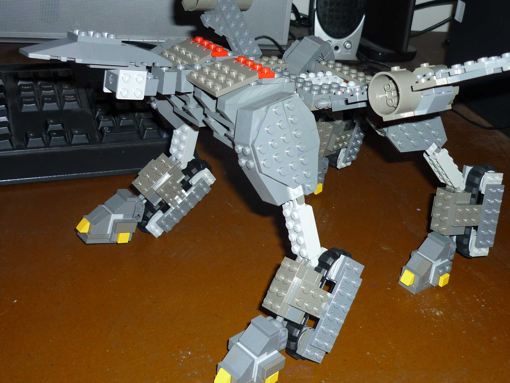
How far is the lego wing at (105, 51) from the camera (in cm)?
34.0
